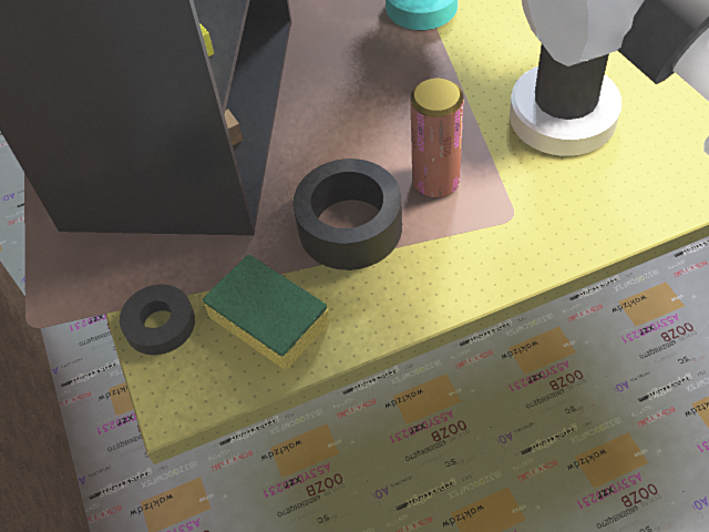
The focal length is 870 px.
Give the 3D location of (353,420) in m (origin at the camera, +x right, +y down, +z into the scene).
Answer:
(-0.001, 0.285, 1.603)

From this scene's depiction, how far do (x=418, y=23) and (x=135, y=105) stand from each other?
1.466 ft

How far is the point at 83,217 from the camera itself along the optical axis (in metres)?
0.942

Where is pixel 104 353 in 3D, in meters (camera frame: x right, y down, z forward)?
(-0.492, 0.171, 1.725)

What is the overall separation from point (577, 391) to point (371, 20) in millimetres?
825

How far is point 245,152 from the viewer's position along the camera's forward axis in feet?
3.294

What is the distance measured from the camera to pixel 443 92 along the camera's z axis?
0.861 m

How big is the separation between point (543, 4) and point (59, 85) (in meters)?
0.428

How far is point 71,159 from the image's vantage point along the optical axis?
86.2 centimetres

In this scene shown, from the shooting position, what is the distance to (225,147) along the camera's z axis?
2.727ft

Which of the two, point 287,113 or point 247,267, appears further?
point 287,113

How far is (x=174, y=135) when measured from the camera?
82.3cm

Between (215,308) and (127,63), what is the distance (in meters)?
0.246

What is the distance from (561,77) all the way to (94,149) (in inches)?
19.02

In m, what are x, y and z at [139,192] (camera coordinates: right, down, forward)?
(-0.221, -0.076, 0.898)

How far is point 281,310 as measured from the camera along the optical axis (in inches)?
33.35

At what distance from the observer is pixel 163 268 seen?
36.54 inches

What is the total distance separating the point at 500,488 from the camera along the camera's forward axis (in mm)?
1510

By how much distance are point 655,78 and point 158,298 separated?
1.713 ft
